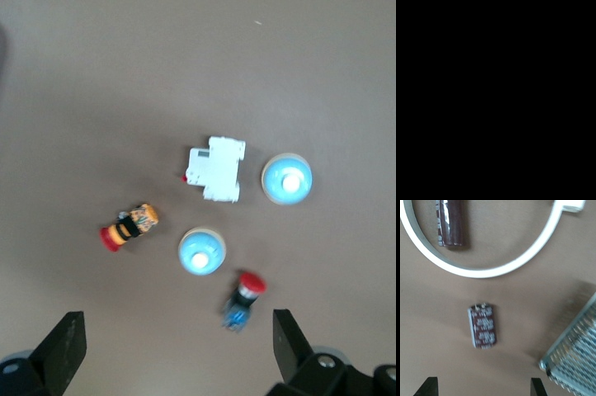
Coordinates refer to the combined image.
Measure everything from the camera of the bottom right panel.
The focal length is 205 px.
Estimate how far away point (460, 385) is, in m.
0.28
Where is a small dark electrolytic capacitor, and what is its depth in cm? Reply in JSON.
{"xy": [482, 325], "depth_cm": 23.3}
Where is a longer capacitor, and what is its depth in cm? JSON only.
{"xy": [452, 215], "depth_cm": 19.7}
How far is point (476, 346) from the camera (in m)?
0.24
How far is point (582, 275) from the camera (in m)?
0.23
